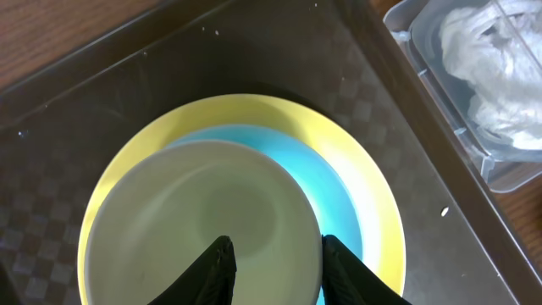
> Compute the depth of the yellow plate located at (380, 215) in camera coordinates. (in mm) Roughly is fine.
about 165 millimetres
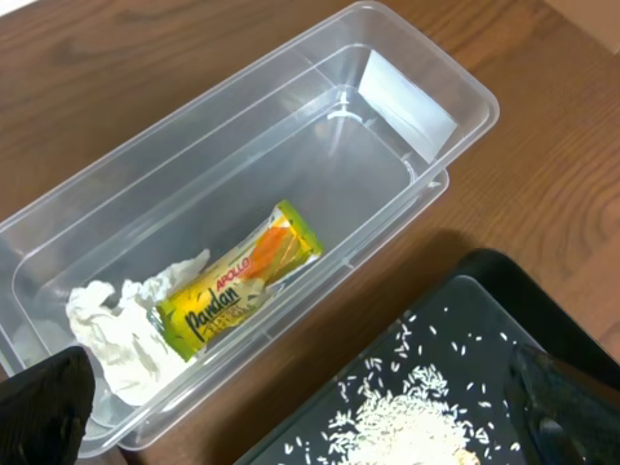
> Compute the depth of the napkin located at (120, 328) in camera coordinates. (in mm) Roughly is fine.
about 270 millimetres
